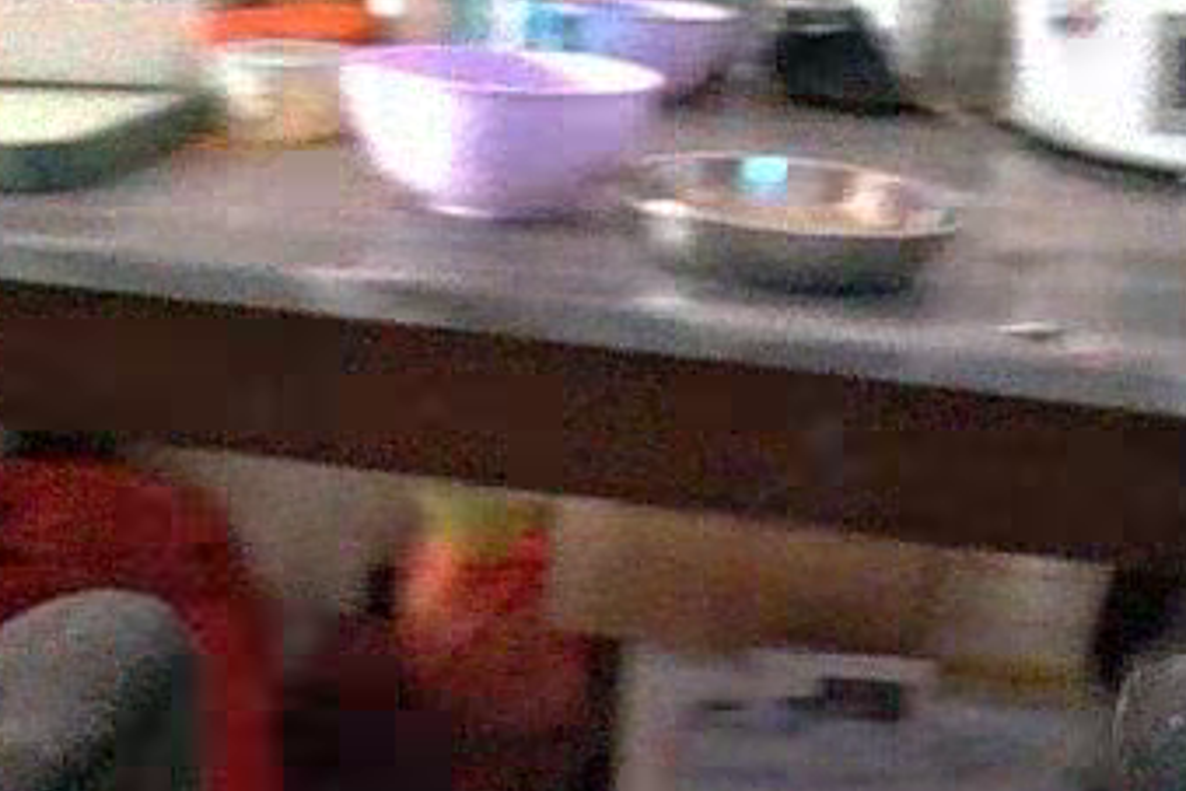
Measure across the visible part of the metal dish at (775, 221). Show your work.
True size ≈ 13.1 cm
Edges: (634, 204), (943, 243)
Size in the image = √((943 - 634)² + (243 - 204)²) = 311 px
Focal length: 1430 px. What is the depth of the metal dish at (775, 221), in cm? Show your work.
Distance from the camera = focal length × true size / size in the image = 1430 × 13.1 / 311 = 60.2 cm
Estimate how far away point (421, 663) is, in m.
1.203
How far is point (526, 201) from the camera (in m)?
0.629
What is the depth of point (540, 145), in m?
0.604
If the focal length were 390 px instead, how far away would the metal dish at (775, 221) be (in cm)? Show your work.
Distance from the camera = focal length × true size / size in the image = 390 × 13.1 / 311 = 16.4 cm
